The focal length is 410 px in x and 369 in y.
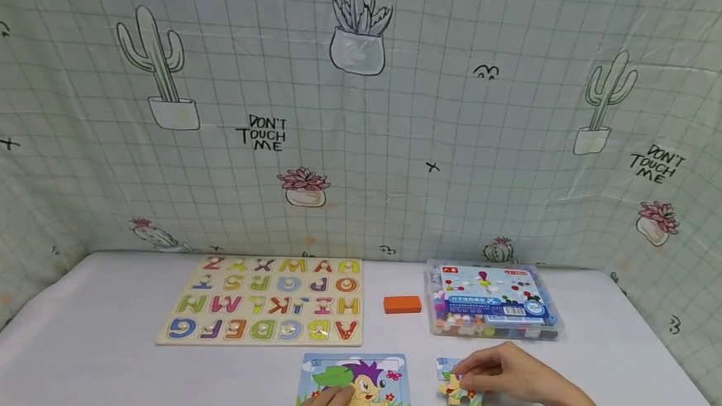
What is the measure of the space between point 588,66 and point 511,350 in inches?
17.17

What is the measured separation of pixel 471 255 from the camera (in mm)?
763

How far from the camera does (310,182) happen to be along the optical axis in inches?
26.47

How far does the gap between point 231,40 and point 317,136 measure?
0.171m

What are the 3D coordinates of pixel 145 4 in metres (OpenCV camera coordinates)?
(-0.246, -0.253, 0.505)

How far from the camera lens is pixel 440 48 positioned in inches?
21.04

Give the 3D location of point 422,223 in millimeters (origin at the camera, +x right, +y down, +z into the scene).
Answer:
(108, 41, 708)

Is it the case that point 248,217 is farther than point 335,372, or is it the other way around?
point 248,217

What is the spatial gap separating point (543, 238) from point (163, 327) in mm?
645

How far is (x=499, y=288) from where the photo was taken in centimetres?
67.2

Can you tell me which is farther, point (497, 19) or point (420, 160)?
point (420, 160)

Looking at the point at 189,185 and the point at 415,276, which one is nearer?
the point at 189,185

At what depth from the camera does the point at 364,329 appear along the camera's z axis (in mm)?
628

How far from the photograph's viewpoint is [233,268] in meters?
0.739

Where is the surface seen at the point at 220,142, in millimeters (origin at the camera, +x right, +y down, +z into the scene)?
(-202, -96, 613)

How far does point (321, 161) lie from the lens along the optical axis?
648 mm

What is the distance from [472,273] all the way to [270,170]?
39.5 cm

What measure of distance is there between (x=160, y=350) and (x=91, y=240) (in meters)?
0.303

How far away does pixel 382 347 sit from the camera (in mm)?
599

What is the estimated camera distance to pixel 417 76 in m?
0.562

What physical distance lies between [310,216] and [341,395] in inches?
13.27
